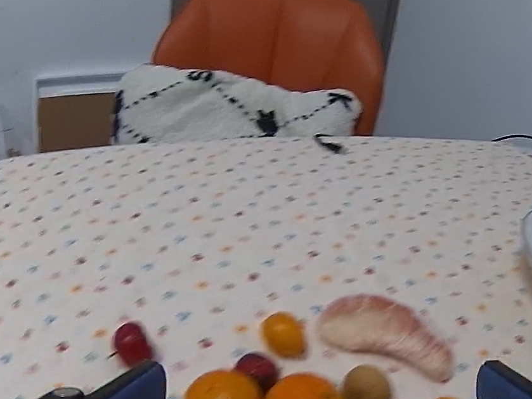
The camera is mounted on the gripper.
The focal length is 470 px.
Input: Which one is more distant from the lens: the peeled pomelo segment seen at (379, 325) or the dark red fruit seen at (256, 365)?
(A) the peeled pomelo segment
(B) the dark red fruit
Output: A
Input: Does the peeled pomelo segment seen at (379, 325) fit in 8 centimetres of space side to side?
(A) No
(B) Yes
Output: B
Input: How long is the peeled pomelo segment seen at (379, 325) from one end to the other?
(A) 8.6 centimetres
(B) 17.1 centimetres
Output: A
